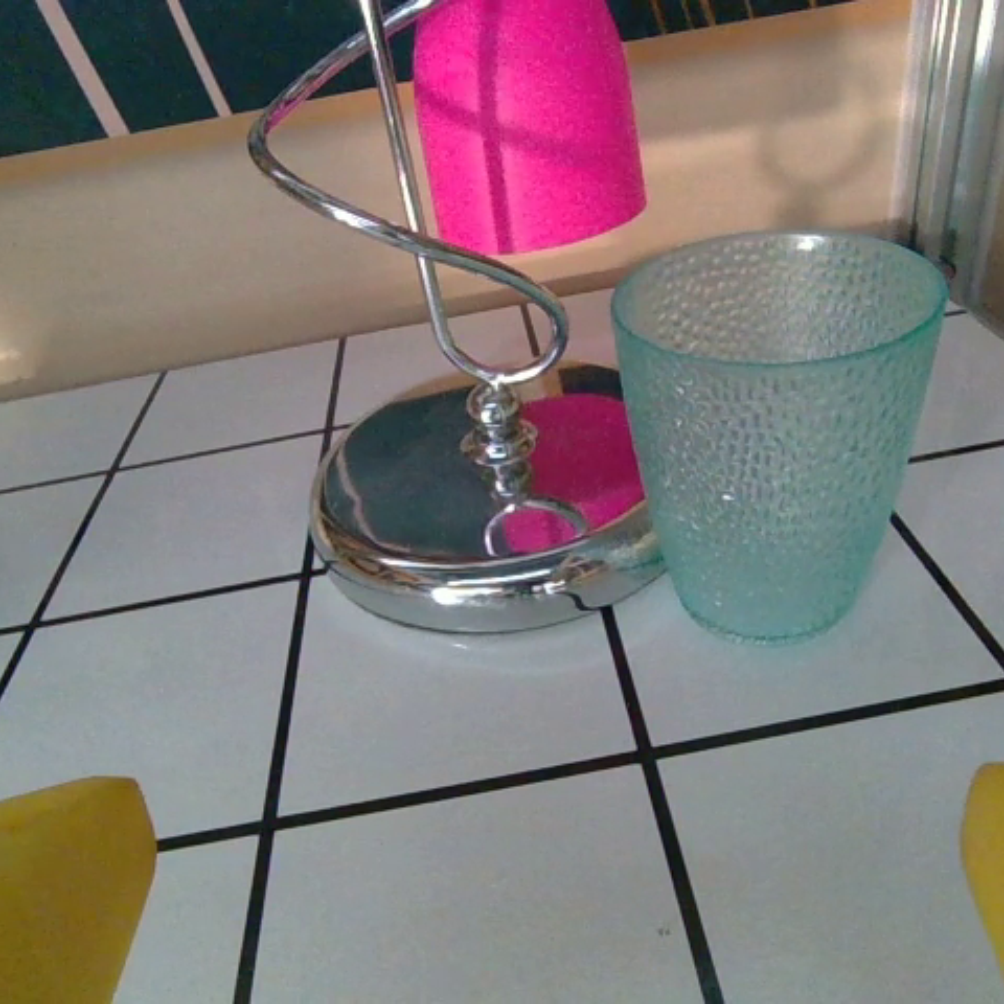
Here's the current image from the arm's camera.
width of the cup: 2.6 inches
length (the cup): 4.5 inches
